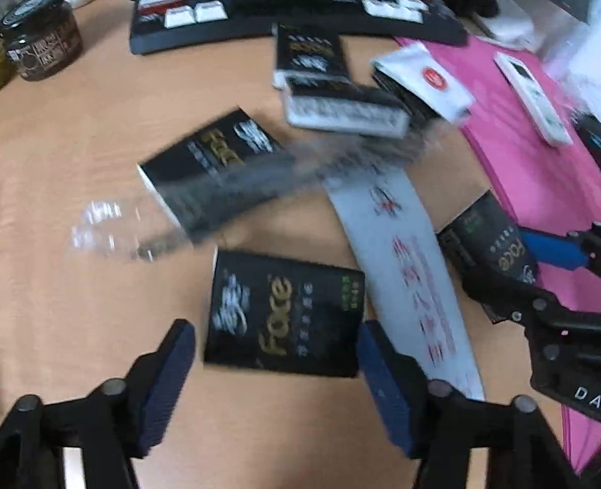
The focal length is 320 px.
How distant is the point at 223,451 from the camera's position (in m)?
0.11

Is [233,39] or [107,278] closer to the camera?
[107,278]

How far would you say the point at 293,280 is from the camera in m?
0.12

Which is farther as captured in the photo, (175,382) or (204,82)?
(204,82)

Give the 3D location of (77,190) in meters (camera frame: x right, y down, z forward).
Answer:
(-0.127, -0.031, 0.145)

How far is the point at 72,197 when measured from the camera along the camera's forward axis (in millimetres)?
143

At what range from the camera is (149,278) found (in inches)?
5.16

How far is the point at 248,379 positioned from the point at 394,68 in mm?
194

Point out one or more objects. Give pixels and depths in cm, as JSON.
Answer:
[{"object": "dark-lidded jar", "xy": [41, 37], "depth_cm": 13.8}]

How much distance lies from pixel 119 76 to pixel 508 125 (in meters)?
0.30

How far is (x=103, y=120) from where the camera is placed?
0.531 feet

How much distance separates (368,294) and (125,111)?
181 mm

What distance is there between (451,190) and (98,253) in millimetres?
199

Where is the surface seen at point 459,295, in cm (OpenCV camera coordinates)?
(8.5, 2.7, 15.1)

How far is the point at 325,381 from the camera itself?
5.04 inches

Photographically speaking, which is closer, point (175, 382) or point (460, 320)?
point (175, 382)

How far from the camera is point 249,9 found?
0.601 feet

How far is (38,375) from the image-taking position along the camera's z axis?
0.11 metres
